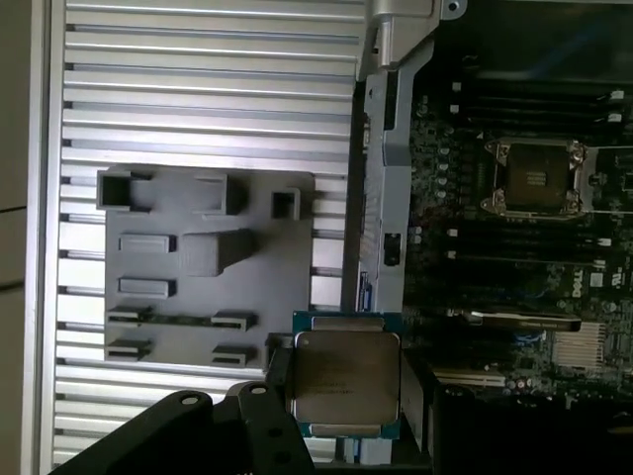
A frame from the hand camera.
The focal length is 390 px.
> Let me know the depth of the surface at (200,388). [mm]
approx. 426 mm
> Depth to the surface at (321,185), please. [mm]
approx. 405 mm
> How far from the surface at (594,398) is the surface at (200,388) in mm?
approx. 406 mm
